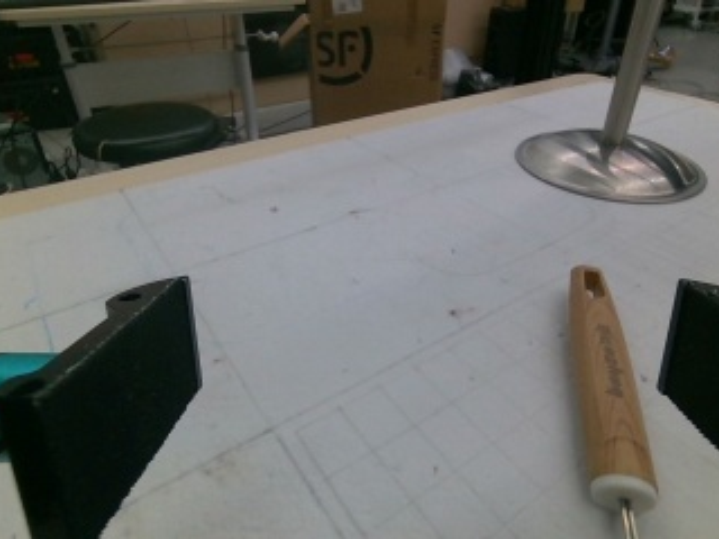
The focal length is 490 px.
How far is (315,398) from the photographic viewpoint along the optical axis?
203 mm

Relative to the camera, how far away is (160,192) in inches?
14.49

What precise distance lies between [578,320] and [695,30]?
18.450ft

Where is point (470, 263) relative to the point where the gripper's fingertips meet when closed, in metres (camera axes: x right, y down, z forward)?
(0.050, -0.009, 0.170)

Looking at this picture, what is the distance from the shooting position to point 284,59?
2555 mm

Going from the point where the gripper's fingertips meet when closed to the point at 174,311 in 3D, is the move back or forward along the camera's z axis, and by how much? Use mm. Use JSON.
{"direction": "back", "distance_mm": 24}

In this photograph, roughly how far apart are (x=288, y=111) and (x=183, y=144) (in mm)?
1585

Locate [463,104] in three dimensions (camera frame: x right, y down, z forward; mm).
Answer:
(132, -208, 606)

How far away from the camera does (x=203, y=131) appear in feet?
3.717

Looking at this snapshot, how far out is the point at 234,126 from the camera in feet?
7.066

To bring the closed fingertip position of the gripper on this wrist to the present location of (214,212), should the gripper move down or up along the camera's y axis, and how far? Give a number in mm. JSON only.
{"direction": "up", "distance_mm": 46}

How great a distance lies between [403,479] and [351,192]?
0.233 meters

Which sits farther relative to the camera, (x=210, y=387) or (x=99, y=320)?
(x=99, y=320)

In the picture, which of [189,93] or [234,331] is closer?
[234,331]

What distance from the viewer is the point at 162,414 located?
0.083 metres

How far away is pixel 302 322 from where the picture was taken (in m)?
0.243

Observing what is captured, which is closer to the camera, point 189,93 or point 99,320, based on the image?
point 99,320

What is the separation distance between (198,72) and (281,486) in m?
1.970

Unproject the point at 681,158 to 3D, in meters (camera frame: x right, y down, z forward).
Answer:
(0.271, -0.094, 0.396)

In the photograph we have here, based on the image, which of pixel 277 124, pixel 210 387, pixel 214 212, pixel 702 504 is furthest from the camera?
pixel 277 124

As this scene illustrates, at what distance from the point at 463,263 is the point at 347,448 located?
13.8cm

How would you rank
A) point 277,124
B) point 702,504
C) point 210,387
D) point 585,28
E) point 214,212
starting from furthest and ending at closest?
point 585,28, point 277,124, point 214,212, point 210,387, point 702,504

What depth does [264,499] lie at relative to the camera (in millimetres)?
167

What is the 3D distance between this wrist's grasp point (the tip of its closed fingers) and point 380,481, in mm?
92

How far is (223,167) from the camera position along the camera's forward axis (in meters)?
0.404

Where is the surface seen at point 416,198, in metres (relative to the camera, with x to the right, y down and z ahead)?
(0.042, -0.051, 0.352)

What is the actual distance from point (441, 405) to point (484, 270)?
0.103 meters
